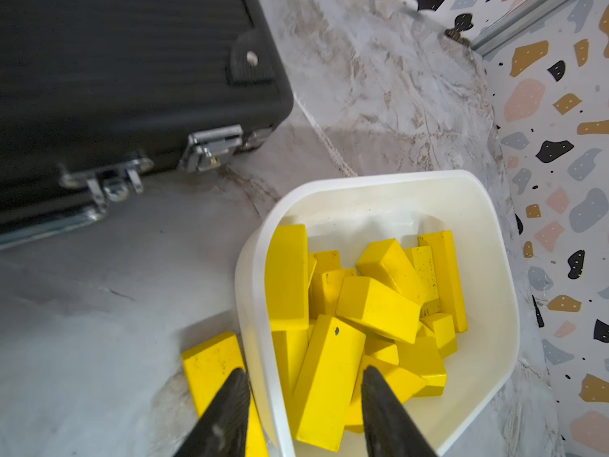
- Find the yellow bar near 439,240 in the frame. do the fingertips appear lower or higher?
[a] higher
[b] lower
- [b] lower
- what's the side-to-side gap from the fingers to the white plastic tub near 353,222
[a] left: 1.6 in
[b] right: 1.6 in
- [b] right: 1.6 in
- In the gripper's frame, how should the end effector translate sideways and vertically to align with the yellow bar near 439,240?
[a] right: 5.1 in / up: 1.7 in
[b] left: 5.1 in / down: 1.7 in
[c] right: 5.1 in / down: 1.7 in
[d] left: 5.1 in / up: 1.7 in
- [c] right: 5.1 in / down: 1.7 in
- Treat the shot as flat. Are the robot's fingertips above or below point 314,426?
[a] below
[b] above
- [b] above
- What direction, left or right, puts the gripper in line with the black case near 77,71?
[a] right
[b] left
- [b] left
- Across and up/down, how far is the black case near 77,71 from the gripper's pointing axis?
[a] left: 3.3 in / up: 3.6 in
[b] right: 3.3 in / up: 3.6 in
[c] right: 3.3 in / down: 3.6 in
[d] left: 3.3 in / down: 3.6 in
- [a] left: 3.3 in / up: 3.6 in
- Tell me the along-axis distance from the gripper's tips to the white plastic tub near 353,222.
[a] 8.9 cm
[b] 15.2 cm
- [b] 15.2 cm
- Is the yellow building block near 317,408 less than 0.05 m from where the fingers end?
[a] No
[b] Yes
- [a] No
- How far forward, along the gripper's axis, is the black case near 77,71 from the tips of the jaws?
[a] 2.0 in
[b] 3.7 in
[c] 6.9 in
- [a] 2.0 in
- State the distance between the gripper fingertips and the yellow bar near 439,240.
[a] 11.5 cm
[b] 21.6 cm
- [b] 21.6 cm
